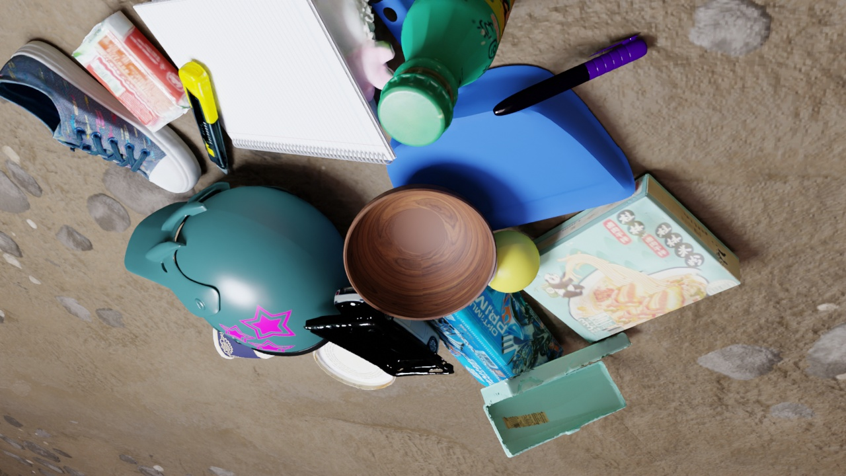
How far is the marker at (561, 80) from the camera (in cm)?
49.6
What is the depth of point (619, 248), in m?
0.63
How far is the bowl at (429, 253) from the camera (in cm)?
61.0
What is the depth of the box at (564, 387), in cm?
71.2
